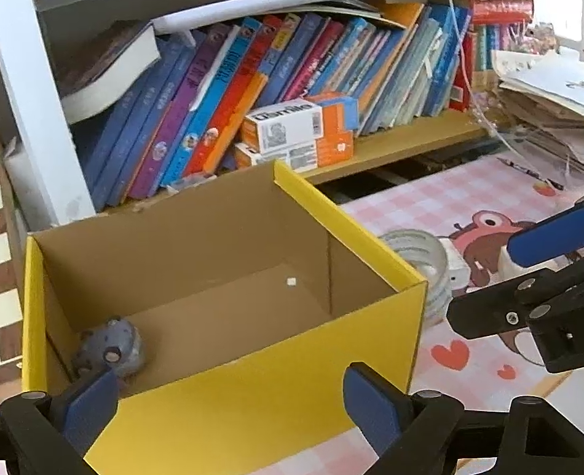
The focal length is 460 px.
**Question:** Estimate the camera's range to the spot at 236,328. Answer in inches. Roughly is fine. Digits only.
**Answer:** 16

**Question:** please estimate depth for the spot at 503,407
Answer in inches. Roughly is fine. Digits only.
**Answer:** 12

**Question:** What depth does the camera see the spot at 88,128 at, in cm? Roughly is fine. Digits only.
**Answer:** 48

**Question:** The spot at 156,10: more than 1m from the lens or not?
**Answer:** No.

